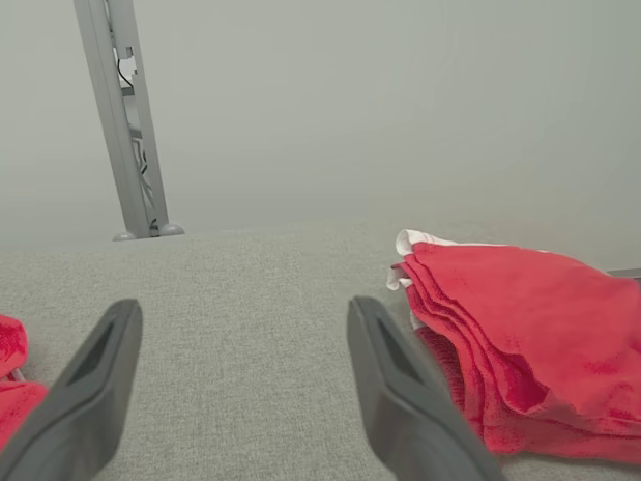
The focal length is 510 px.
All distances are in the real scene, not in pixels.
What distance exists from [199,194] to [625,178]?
0.681 meters

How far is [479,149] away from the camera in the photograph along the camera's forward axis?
0.829 m

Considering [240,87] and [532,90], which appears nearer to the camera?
[240,87]

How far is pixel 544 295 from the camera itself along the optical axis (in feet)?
1.018

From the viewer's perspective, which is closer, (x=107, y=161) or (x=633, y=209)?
(x=107, y=161)

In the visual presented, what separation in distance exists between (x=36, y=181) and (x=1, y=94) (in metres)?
0.127

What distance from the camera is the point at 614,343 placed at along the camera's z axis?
11.29 inches

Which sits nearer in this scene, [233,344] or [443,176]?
[233,344]

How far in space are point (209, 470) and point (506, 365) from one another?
0.148 m

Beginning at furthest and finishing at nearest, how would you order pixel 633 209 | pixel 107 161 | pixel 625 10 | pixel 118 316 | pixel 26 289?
pixel 633 209 → pixel 625 10 → pixel 107 161 → pixel 26 289 → pixel 118 316

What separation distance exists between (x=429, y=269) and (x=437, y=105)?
0.517 m

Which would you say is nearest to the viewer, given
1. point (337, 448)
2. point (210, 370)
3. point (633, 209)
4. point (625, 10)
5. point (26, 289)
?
point (337, 448)

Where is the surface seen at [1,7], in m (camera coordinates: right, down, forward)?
(-0.396, -0.293, 0.594)

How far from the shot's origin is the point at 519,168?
0.856 metres

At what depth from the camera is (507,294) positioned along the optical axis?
0.303 metres

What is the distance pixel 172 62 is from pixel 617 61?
627mm

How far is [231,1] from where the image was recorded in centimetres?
66.1

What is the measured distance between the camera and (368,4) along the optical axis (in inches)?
27.49

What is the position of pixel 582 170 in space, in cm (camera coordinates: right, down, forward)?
(40.4, -10.8, 88.0)

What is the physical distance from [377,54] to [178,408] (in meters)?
0.596

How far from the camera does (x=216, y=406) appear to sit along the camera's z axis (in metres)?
0.270

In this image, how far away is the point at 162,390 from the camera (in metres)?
0.279

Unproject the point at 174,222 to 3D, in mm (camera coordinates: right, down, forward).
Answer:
(-230, -29, 784)
